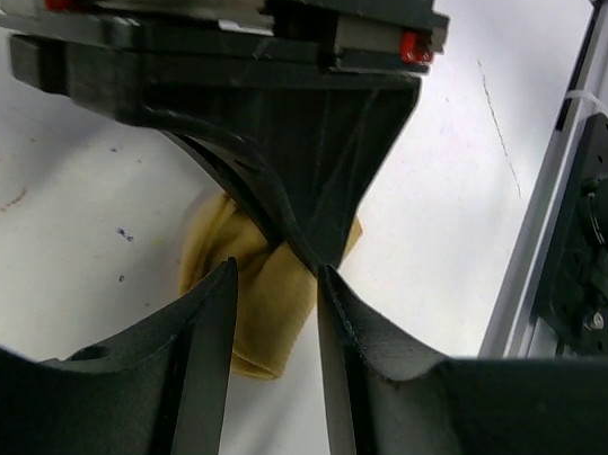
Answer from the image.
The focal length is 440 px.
The extra depth of the mustard-yellow sock located at (x=264, y=314) over the spot at (x=35, y=45) is 7.2 cm.
Of the aluminium rail located at (x=539, y=229) and the spot at (x=394, y=127), the one with the larger depth is the aluminium rail located at (x=539, y=229).
Comparing the spot at (x=58, y=312) and the spot at (x=531, y=363), the smaller distance from the camera belongs to the spot at (x=531, y=363).
